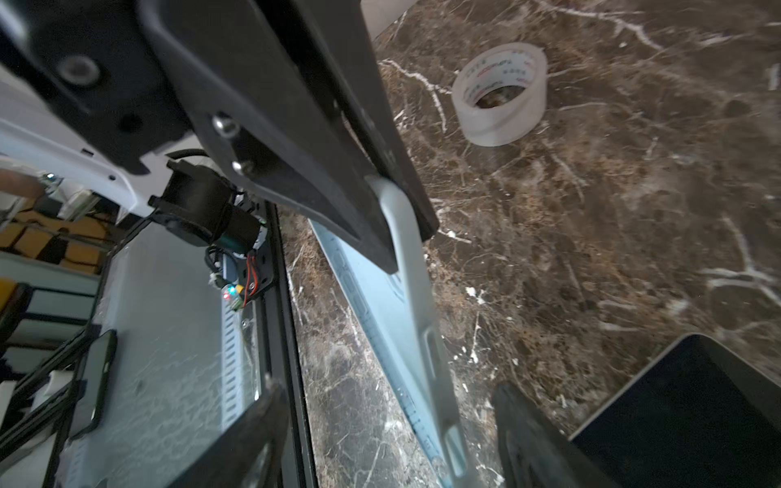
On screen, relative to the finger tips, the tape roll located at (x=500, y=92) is higher.
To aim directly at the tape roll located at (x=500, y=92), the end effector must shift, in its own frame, up.
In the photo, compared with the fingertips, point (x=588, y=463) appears lower.
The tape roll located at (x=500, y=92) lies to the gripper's right.
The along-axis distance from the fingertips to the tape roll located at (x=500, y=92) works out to 32 centimeters.
